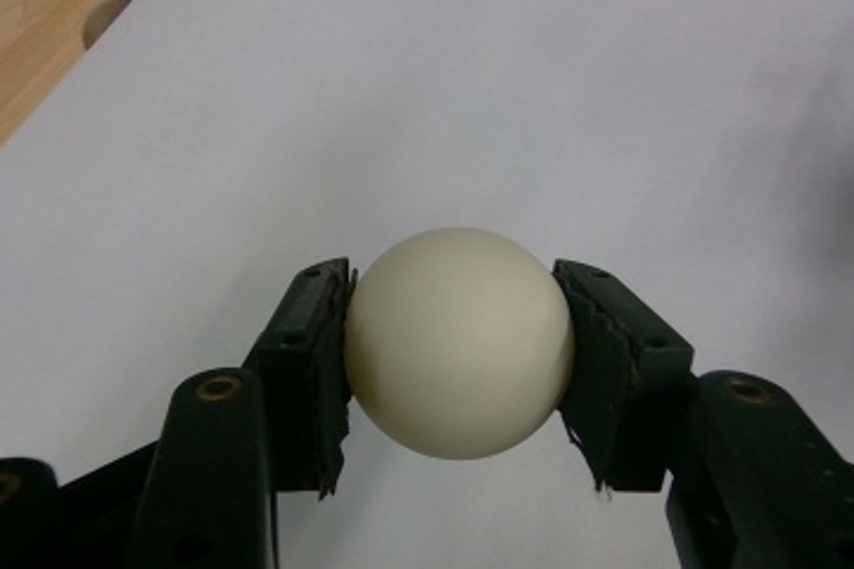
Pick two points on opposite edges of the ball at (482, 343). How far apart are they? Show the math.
Real span ≈ 4.0 cm
Edge pixels: (345, 343), (572, 343)
Span in pixels = 572 - 345 = 227 px
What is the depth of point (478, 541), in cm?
20.0
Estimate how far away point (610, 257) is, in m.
0.23
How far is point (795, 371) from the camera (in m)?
0.21
